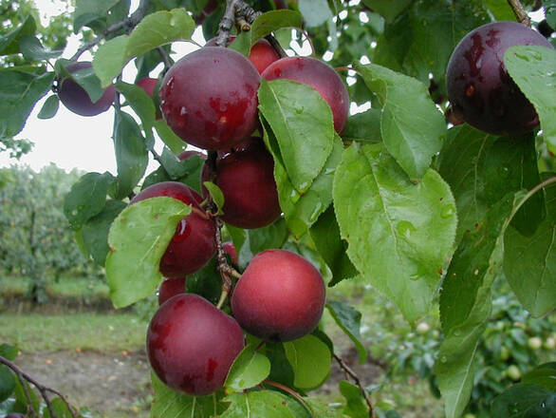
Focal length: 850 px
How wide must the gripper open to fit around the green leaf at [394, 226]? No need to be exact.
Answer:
The physical width of the green leaf at [394, 226] comes out to 2 inches.
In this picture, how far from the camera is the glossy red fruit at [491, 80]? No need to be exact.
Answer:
Relative to the camera, the glossy red fruit at [491, 80] sits at a depth of 15 inches.
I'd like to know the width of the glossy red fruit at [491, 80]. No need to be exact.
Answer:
The glossy red fruit at [491, 80] is approximately 2 inches in width.
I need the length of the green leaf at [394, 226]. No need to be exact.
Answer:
The length of the green leaf at [394, 226] is about 3 inches.
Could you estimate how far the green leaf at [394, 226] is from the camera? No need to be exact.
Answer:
Measured from the camera, the green leaf at [394, 226] is 14 inches away.
